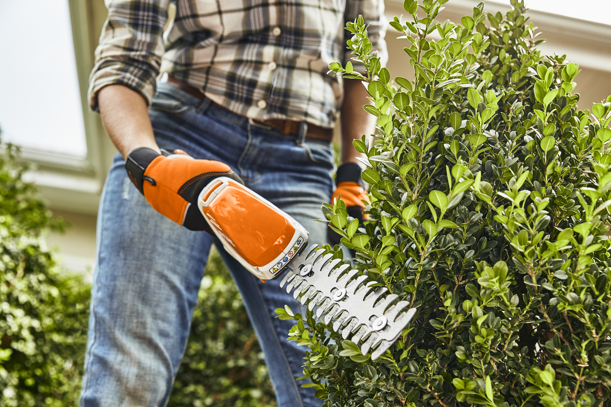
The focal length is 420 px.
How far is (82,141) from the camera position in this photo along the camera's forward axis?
3279mm

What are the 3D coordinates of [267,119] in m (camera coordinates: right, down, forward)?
(-0.09, -0.21, 1.03)

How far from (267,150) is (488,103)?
612 mm

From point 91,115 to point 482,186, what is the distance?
3.03 metres

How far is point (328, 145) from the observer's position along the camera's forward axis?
1.14 meters

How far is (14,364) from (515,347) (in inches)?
89.1

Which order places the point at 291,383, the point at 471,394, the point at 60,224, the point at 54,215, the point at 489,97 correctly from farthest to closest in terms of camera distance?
the point at 54,215
the point at 60,224
the point at 291,383
the point at 489,97
the point at 471,394

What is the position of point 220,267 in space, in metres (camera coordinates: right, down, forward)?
(-0.55, 0.42, 2.71)

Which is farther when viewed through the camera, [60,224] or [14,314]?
[60,224]

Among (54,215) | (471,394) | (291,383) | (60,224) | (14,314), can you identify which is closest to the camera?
(471,394)

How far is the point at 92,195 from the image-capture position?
132 inches

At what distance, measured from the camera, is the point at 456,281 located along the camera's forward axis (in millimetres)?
448

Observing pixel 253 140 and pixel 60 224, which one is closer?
pixel 253 140

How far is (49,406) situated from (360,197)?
6.45 feet

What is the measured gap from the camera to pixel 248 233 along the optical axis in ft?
2.02

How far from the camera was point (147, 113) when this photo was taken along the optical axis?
0.93 m

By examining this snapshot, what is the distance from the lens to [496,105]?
0.45 meters

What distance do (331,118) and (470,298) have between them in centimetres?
74

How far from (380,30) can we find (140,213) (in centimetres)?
81

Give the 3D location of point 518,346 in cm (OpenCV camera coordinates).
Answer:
(23, 15, 45)

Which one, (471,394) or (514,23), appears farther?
(514,23)

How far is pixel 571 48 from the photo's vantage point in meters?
1.61

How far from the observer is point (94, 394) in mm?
755
